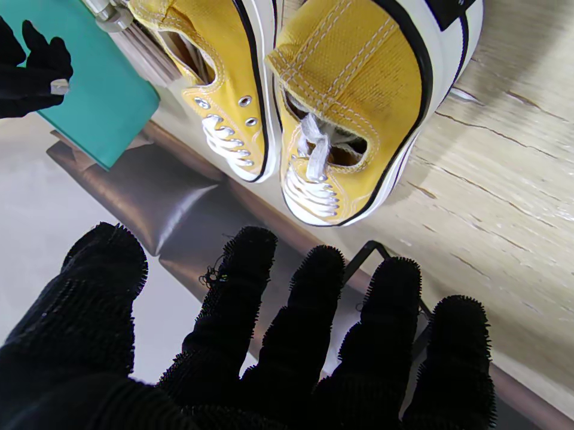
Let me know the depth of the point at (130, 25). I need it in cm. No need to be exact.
About 33 centimeters.
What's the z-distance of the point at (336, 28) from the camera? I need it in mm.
About 92 millimeters.
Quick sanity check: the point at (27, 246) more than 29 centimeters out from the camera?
Yes.
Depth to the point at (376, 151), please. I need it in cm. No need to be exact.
About 12 centimeters.
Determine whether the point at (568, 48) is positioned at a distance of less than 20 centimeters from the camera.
Yes.
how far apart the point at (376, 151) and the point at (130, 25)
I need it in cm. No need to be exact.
About 34 centimeters.
